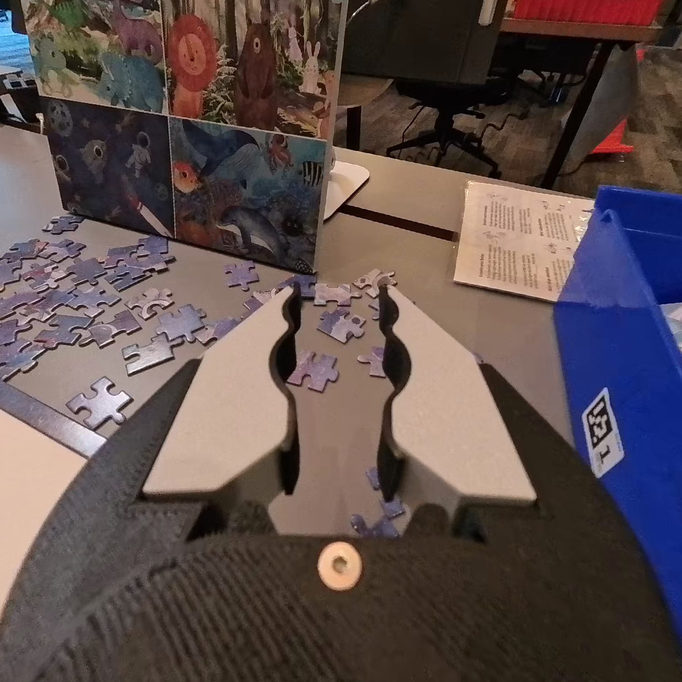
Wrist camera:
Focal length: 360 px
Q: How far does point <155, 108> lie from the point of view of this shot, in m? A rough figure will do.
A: Maybe 0.30 metres.
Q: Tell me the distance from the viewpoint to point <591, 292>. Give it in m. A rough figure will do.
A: About 0.22 metres from the camera.
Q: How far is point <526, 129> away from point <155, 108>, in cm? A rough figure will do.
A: Straight line: 315 centimetres.
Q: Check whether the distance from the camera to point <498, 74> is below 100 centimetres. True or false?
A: False
